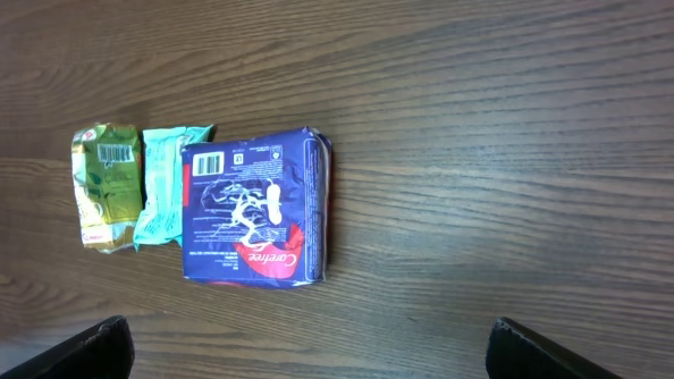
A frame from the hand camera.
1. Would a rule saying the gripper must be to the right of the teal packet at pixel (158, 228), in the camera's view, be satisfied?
Yes.
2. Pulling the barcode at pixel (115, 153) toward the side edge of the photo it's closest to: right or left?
Left.
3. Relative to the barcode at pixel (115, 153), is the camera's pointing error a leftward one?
No.
